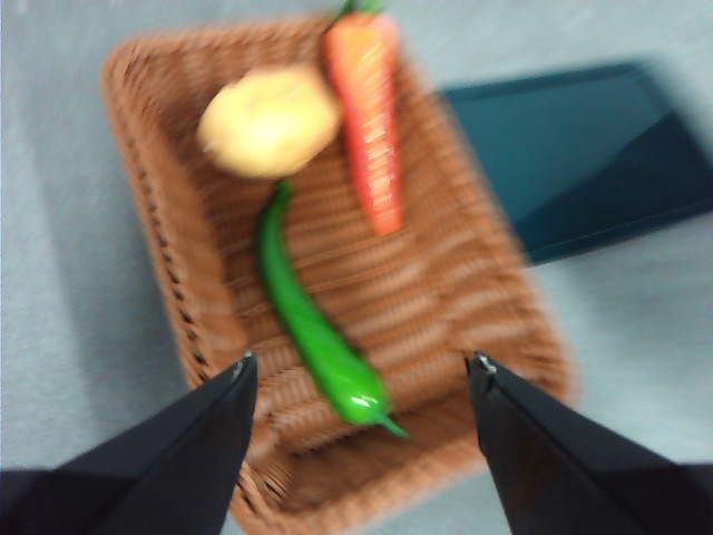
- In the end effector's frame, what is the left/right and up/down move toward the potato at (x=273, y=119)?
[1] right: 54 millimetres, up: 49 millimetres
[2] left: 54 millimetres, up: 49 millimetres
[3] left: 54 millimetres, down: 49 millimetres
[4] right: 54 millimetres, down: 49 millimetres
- [2] left: 54 millimetres, up: 49 millimetres
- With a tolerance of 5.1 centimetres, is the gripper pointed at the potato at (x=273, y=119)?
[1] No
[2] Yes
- [1] No
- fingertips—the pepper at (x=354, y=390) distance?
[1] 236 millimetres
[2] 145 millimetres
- [2] 145 millimetres
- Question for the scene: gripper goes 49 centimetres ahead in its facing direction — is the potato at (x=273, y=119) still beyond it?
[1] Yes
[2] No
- [2] No
